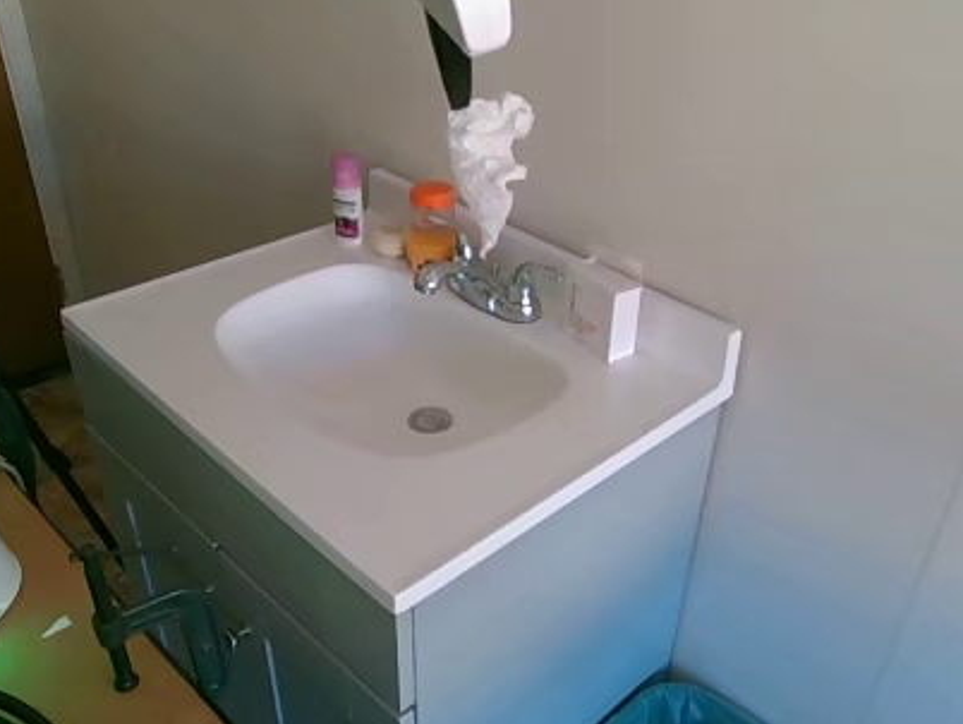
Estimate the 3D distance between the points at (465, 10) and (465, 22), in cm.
0.9
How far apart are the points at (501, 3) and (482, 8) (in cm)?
1.5
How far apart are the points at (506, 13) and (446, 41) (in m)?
0.097
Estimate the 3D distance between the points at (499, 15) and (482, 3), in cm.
1.6
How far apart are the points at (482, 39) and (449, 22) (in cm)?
3.7
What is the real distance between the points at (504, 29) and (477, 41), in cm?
2.2
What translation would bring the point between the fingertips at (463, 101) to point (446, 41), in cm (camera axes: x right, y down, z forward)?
-1.1, -2.8, -6.7
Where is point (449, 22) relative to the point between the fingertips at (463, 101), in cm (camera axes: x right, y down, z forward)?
-0.5, -2.0, -12.8
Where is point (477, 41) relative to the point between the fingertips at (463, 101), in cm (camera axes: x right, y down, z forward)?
1.7, 0.2, -14.5
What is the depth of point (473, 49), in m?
0.698
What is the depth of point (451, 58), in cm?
78.7
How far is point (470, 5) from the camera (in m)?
0.675
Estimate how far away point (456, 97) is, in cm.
82.2
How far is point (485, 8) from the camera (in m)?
0.680
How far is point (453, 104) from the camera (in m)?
0.827
